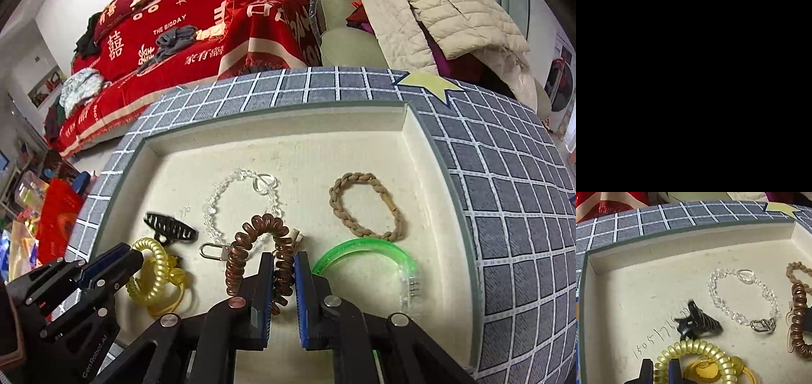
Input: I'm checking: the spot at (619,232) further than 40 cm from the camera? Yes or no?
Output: no
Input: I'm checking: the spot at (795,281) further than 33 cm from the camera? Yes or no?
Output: no
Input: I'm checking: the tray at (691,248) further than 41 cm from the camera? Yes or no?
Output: no
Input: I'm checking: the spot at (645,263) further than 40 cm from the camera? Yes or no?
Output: no
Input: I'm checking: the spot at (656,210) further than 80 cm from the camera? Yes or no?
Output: no
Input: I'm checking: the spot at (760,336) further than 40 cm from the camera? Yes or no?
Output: no
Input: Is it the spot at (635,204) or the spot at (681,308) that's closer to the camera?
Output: the spot at (681,308)
